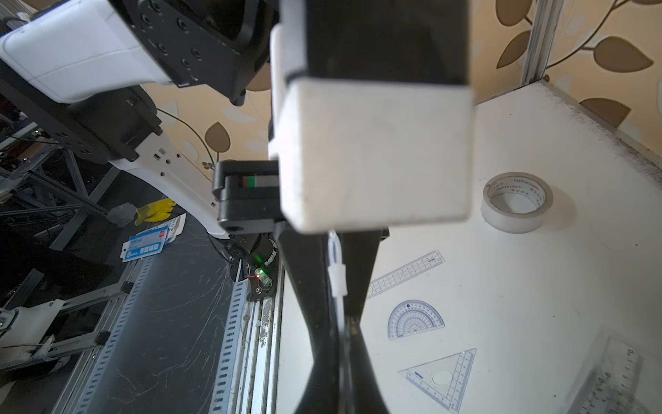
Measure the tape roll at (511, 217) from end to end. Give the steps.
Physical span ≈ 10.1 cm
Opposite edges: (513, 232), (521, 172)
Apparent span = √((521 − 513)² + (232 − 172)²) = 61 px
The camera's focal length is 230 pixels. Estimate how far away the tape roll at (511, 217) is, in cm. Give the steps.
Distance = focal length × physical span / apparent span = 230 × 10.1 / 61 = 38.1 cm
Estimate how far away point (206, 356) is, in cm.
47.7
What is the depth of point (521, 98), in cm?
57.2
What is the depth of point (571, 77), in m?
0.527
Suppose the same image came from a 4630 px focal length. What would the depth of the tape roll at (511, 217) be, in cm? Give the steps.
Distance = focal length × physical span / apparent span = 4630 × 10.1 / 61 = 766.6 cm
